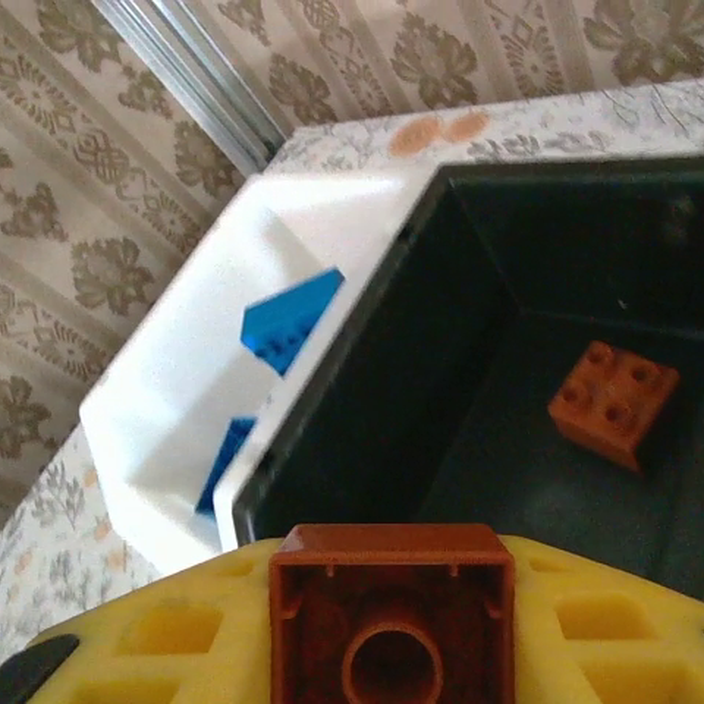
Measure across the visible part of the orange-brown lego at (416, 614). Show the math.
Physical size ≈ 3.0 cm
Opposite edges: (270, 614), (512, 614)
Size in pixels = 512 - 270 = 242 px
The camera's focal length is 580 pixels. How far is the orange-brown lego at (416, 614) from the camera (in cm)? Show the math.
Depth = focal length × physical size / size in pixels = 580 × 3.0 / 242 = 7.2 cm
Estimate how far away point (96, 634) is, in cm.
6.3
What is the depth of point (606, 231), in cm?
18.6
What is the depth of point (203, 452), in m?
0.289
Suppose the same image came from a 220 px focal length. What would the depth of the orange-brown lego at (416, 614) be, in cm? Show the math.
Depth = focal length × physical size / size in pixels = 220 × 3.0 / 242 = 2.7 cm
